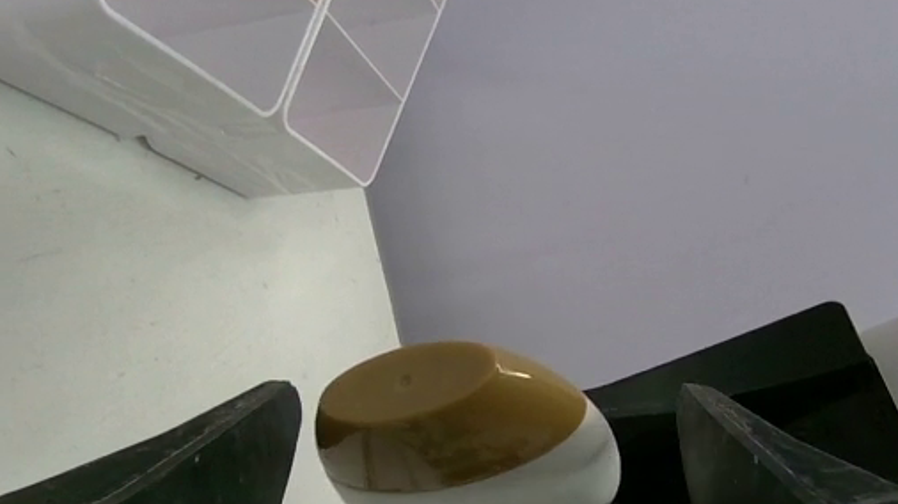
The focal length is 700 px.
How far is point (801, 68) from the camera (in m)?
0.512
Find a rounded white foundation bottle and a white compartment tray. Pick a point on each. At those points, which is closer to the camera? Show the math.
Rounded white foundation bottle: pixel (462, 439), depth ≈ 13.0 cm
White compartment tray: pixel (240, 48), depth ≈ 29.4 cm
Depths: 13.0 < 29.4
Closer: rounded white foundation bottle
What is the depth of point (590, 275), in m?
0.605
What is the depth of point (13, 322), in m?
0.245
